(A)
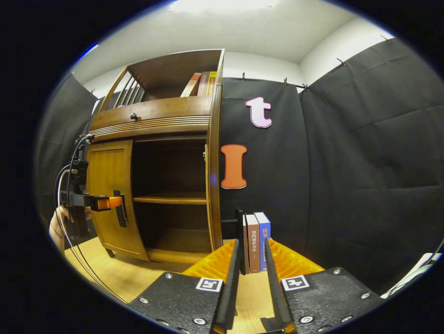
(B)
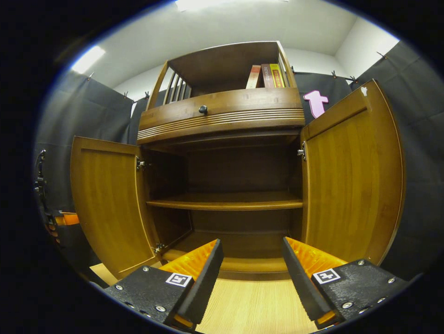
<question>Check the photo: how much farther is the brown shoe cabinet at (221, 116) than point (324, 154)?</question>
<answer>~15.7 cm</answer>
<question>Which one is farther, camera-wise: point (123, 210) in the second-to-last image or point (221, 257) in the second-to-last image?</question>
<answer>point (123, 210) in the second-to-last image</answer>
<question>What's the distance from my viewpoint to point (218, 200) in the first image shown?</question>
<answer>~16.2 cm</answer>
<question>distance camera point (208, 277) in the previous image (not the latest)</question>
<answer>~7.3 cm</answer>
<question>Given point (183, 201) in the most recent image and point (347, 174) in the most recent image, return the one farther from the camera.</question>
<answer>point (183, 201) in the most recent image</answer>
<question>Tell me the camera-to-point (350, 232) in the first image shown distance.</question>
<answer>~50.6 cm</answer>
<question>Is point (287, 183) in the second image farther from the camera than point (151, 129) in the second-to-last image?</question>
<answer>yep</answer>
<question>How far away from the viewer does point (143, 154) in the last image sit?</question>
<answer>~50.2 cm</answer>
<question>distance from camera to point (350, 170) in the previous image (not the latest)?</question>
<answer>~59.4 cm</answer>
